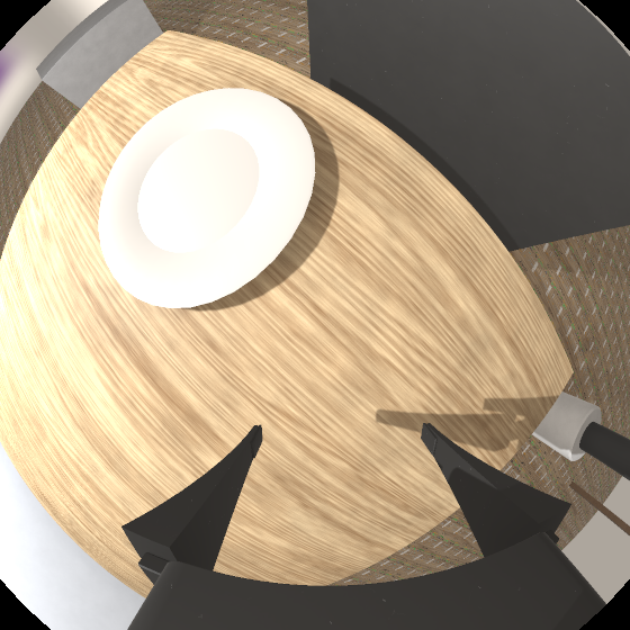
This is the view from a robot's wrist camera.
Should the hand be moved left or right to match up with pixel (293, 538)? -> left
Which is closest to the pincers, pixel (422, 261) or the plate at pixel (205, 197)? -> pixel (422, 261)
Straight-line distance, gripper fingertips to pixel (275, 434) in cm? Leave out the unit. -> 9.7
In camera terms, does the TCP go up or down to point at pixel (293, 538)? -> down
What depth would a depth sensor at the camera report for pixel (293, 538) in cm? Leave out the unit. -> 21.9
